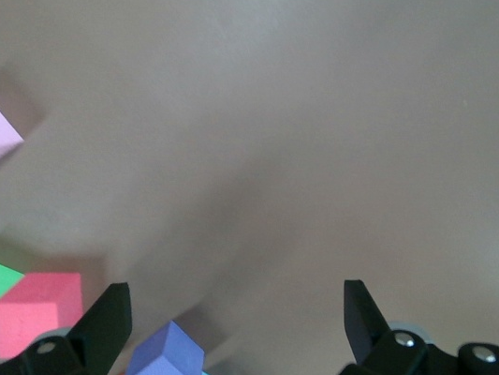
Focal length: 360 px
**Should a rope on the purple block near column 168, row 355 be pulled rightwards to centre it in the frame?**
yes

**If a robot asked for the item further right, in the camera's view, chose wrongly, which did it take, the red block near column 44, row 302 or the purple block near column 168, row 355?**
the red block

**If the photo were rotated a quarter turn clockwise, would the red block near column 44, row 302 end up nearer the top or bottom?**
top

